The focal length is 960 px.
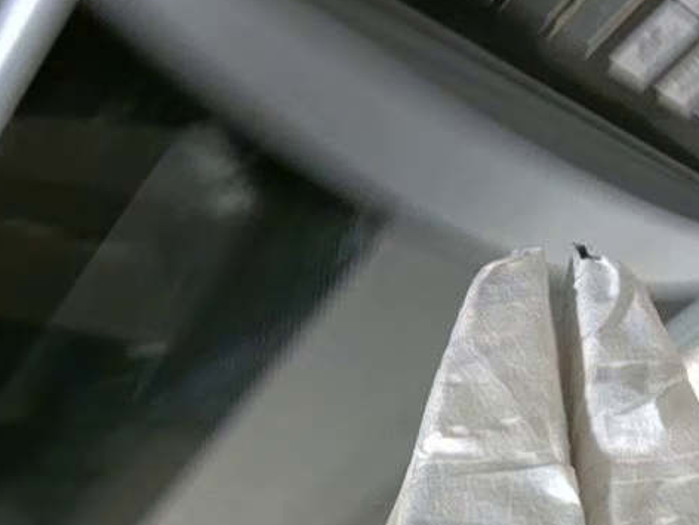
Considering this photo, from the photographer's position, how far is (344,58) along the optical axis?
21.2 centimetres

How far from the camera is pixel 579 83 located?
240mm

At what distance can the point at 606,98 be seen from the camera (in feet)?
0.81

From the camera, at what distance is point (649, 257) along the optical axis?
28.3 centimetres

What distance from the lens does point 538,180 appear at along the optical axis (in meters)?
0.25

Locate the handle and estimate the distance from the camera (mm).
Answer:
(397, 119), 226 mm

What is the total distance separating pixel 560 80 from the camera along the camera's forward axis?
9.38 inches

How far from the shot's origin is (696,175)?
0.28m

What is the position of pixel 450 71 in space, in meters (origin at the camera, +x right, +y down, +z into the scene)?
(0.024, -0.044, 0.224)

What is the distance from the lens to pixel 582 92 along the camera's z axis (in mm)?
243
